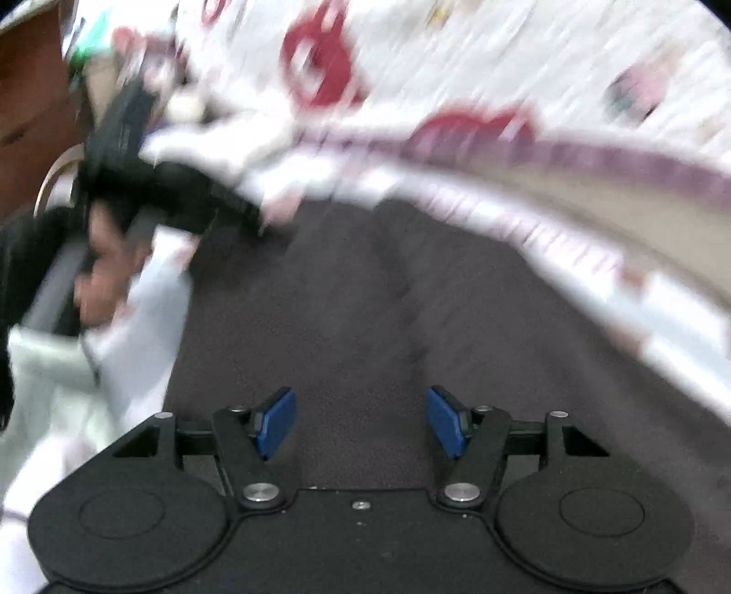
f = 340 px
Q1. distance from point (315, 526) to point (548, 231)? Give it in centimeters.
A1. Roughly 41.9 centimeters.

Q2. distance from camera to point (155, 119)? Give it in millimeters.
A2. Roughly 645 millimeters.

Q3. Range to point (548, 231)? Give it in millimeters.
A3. Roughly 364 millimeters.

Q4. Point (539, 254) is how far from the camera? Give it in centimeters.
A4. Roughly 33.5 centimeters.

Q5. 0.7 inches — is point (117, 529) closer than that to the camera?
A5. Nope.

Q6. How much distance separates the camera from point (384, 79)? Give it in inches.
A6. Roughly 17.1 inches.

